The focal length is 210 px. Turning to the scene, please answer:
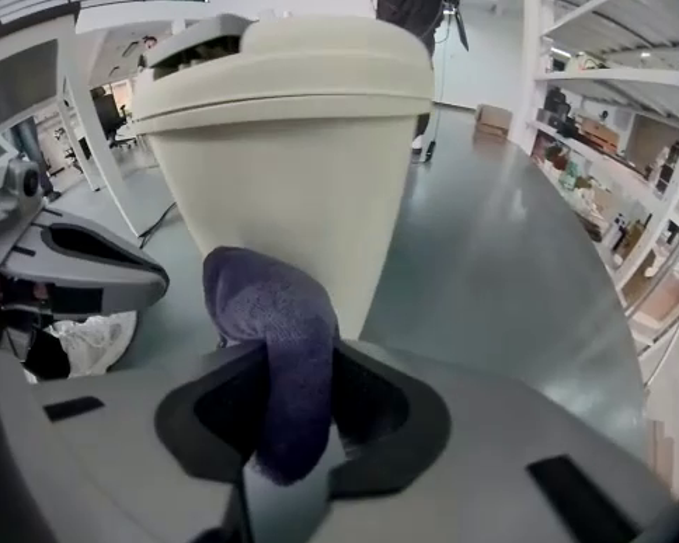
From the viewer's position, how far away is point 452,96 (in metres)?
3.64

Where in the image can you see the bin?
(292, 164)

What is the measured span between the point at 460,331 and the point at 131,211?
0.96m

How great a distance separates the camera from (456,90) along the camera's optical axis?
350.3 centimetres

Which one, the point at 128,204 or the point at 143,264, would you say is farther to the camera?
the point at 128,204

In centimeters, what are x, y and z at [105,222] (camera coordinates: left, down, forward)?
(100.5, -17.1, 56.1)

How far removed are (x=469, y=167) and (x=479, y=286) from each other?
0.91m

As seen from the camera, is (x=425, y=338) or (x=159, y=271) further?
(x=425, y=338)

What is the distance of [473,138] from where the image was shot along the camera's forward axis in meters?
1.59

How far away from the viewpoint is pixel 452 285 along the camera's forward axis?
50.3 centimetres

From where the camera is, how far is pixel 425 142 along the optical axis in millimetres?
1340

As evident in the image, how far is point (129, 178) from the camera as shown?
0.92 meters

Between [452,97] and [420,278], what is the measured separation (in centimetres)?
558.1

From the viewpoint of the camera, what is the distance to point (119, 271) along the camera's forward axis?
3.35 inches

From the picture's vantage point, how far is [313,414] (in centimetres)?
9.2

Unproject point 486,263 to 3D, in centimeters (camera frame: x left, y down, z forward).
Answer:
(-41.6, -1.1, 55.9)

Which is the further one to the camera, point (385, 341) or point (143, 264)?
point (385, 341)

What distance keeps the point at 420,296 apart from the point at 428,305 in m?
0.03

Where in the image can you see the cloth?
[268, 338]
